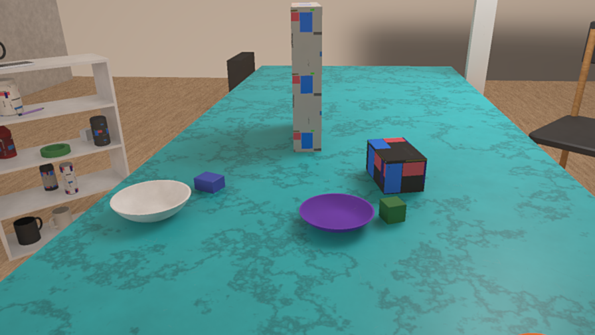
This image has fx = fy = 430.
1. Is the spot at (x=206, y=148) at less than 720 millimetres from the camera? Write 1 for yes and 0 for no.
0
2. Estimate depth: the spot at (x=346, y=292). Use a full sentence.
The depth of the spot at (x=346, y=292) is 506 millimetres.
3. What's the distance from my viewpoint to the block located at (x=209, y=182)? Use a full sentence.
Measured from the camera, the block located at (x=209, y=182) is 744 millimetres away.
